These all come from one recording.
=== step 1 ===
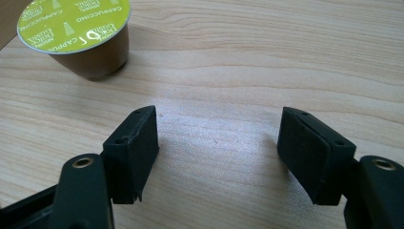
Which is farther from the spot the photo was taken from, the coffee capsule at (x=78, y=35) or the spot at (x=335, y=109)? The spot at (x=335, y=109)
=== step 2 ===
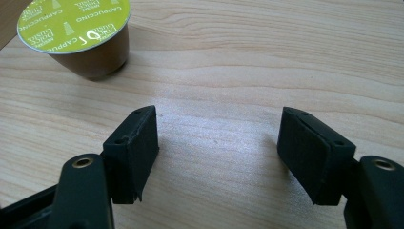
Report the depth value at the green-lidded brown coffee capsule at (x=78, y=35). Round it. Around 0.09 m
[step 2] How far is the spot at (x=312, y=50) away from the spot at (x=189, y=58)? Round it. Around 0.08 m
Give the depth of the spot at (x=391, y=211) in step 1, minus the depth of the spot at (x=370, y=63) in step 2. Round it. -0.09 m
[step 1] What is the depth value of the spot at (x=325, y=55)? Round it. Around 0.14 m
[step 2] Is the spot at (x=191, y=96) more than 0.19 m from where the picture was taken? No
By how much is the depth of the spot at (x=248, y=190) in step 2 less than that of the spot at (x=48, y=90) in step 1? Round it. 0.03 m
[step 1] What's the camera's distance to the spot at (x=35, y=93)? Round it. Around 0.12 m
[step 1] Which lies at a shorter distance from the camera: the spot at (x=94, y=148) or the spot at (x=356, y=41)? The spot at (x=94, y=148)
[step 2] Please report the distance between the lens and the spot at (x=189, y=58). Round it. Around 0.14 m
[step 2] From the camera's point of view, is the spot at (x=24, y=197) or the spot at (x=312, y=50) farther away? The spot at (x=312, y=50)
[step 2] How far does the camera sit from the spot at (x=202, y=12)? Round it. Around 0.16 m
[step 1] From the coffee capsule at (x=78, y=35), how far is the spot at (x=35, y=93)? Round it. Around 0.06 m
